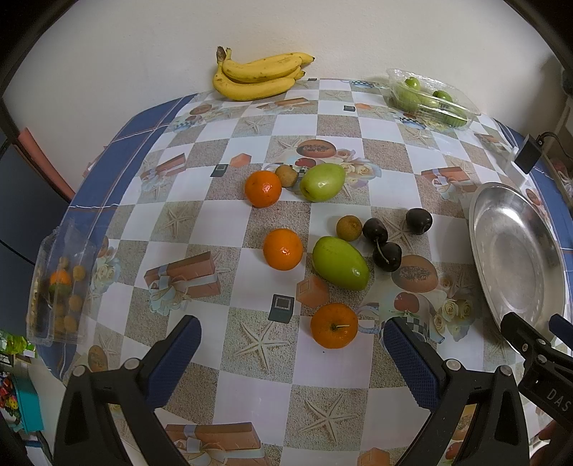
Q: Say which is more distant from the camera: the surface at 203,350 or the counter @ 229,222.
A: Seen from the camera, of the surface at 203,350 and the counter @ 229,222 the further one is the counter @ 229,222.
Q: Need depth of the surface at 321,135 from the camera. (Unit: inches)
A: The surface at 321,135 lies at roughly 11.3 in from the camera.
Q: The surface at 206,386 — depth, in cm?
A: Relative to the camera, the surface at 206,386 sits at a depth of 16.7 cm.
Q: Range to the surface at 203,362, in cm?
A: Seen from the camera, the surface at 203,362 lies at a depth of 17.7 cm.
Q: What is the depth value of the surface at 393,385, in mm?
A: Looking through the camera, the surface at 393,385 is about 152 mm away.
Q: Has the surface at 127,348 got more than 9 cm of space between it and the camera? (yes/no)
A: yes
